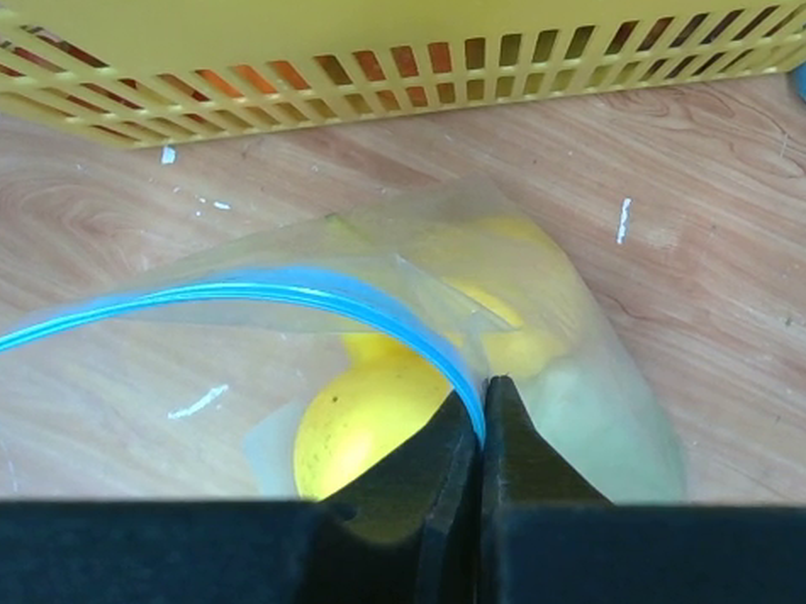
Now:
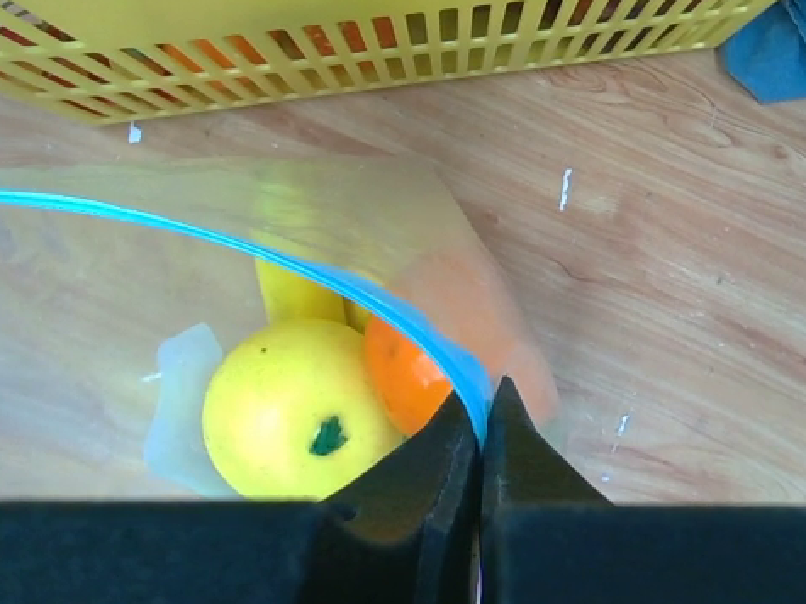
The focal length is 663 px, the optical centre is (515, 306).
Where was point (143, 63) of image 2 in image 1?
[179, 88]
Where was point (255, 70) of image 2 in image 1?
[297, 95]
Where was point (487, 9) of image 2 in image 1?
[554, 34]
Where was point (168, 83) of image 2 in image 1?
[205, 109]
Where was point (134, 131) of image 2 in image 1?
[168, 153]
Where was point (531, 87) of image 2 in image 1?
[589, 110]
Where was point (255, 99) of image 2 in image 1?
[295, 123]
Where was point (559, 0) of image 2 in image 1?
[632, 25]
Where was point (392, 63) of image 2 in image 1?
[444, 88]
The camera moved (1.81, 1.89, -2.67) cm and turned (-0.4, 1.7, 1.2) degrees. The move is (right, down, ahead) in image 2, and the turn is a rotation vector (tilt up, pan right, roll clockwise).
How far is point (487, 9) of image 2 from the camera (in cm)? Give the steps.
Same point in image 1: (554, 34)
Lens distortion: small
With the camera's turn undone = (554, 34) rotated by (0.4, -1.7, -1.2) degrees = (529, 28)
Shift in x = 529 - 487 = 42 px
Pixels from centre = 529 - 515 = 14 px
Depth = (focal length × move right - pixels from centre × move ahead) / shift = (663 × 1.81 - 14 × (-2.67)) / 42 = (1200.03 - (-37.38)) / 42 = 1237.41 / 42 = 29.5 cm
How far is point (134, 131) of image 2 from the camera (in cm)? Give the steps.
Same point in image 1: (168, 153)
Lens distortion: small
With the camera's turn undone = (168, 153) rotated by (0.4, -1.7, -1.2) degrees = (139, 153)
Shift in y = 153 - 131 = 22 px
Pixels from centre = 153 - 306 = -153 px
Depth = (focal length × move down - pixels from centre × move ahead) / shift = (663 × 1.89 - (-153) × (-2.67)) / 22 = (1253.07 - 408.51) / 22 = 844.56 / 22 = 38.4 cm
